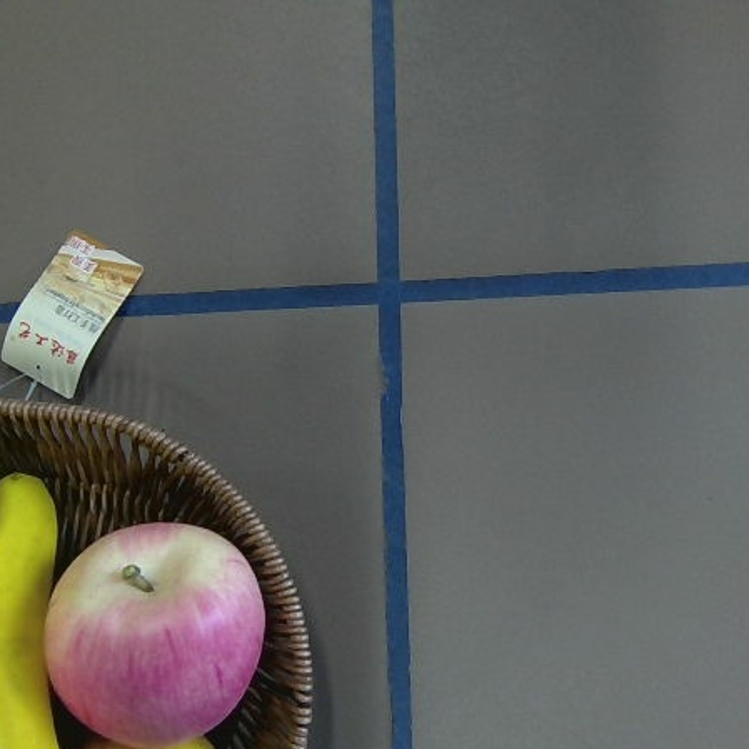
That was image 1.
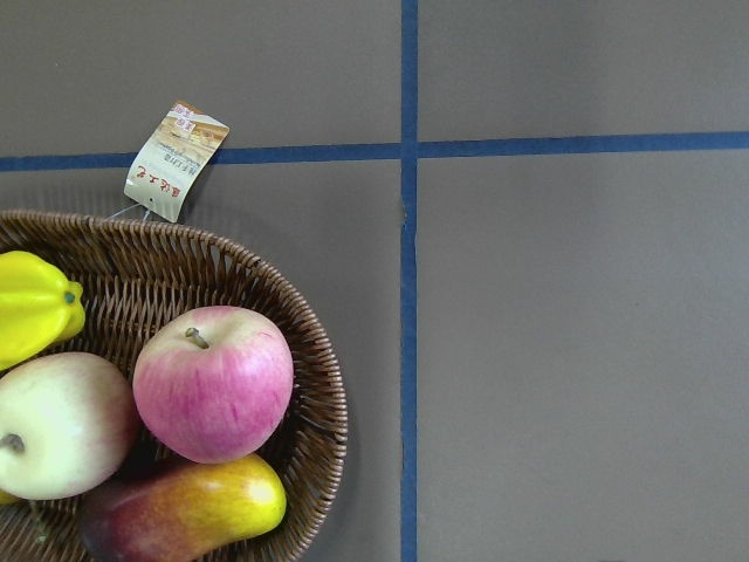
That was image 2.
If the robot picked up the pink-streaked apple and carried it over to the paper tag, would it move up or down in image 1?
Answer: Up.
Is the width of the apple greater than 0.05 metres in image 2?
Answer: Yes.
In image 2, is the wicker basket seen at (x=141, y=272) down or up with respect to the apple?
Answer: Up.
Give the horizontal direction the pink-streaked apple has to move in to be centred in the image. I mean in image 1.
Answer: Right.
